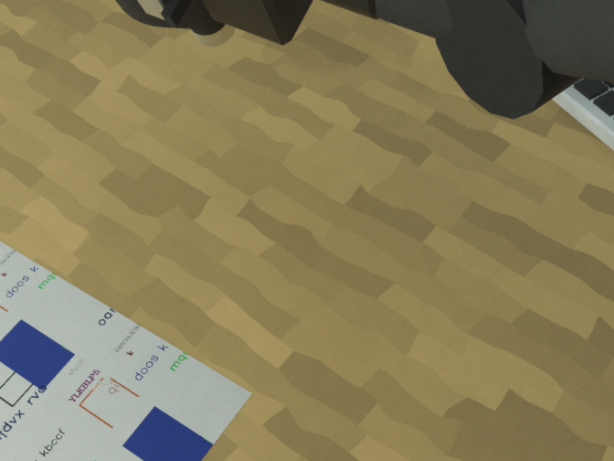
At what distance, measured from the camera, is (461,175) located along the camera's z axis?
23.00 inches

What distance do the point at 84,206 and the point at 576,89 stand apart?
348 mm

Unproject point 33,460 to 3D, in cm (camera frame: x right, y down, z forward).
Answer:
(-15.4, 13.0, 48.6)

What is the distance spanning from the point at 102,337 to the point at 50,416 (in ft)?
0.186

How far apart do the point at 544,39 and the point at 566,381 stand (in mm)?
227

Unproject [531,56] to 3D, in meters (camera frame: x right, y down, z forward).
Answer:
(0.090, -0.070, 0.352)

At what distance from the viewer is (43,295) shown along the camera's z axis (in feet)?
1.816

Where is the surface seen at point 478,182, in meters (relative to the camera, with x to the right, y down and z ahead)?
(0.113, -0.032, 0.579)

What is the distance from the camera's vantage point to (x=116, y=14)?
720 millimetres

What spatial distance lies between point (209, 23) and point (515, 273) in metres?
0.246

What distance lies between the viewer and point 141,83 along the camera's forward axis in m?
0.666

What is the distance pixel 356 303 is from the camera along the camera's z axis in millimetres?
531

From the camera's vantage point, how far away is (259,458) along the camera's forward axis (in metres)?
0.476

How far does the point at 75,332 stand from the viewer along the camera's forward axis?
53.5 centimetres

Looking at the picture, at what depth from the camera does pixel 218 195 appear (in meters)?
0.592

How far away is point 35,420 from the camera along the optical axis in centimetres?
50.1

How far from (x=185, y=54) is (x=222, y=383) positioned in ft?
0.958
